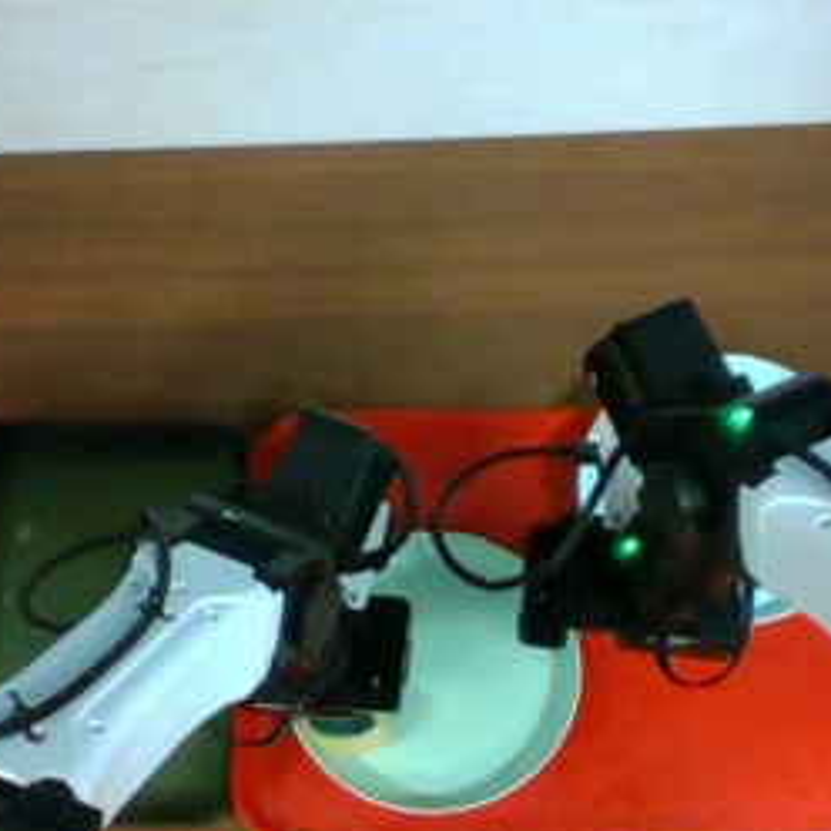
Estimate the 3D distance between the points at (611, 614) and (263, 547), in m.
0.215
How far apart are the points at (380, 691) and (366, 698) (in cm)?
0.8
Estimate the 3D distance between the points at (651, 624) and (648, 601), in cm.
2.2
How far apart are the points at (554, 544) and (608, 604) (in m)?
0.049
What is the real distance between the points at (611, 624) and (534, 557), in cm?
5.7
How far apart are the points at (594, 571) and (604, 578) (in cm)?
0.6
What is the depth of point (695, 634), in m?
0.796
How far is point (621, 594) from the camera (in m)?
0.782
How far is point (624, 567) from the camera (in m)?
0.773
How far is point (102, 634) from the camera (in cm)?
56.7
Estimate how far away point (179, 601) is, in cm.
60.0
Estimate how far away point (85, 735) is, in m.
0.516
